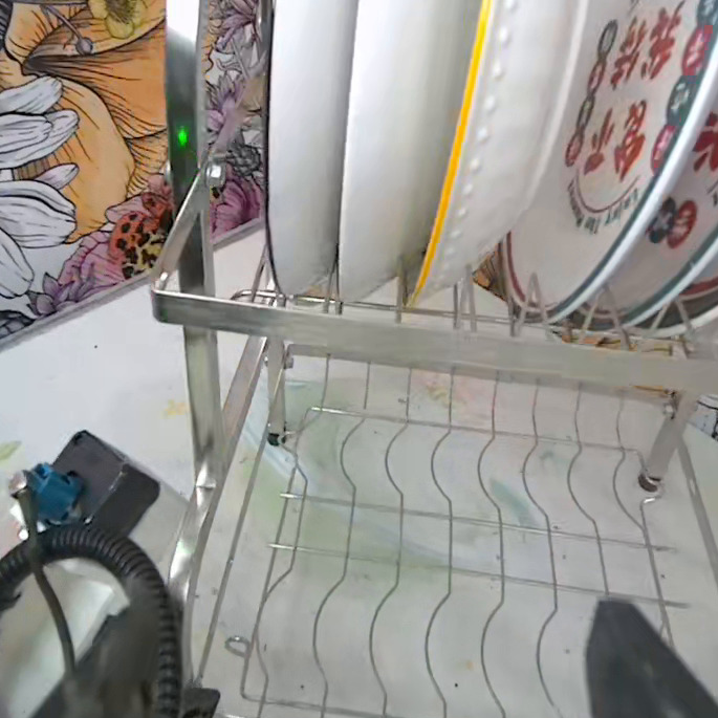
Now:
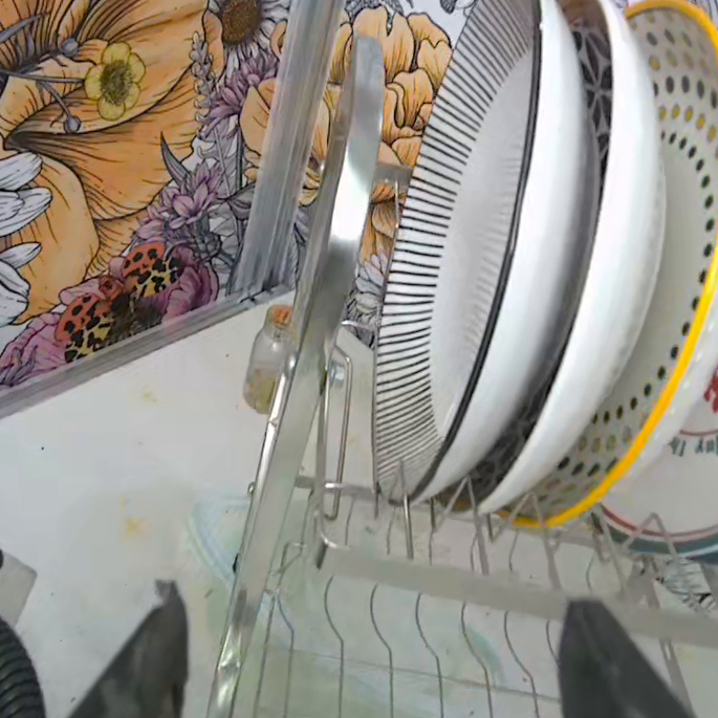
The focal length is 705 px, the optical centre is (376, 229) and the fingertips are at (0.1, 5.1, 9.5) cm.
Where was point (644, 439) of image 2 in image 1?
[446, 202]
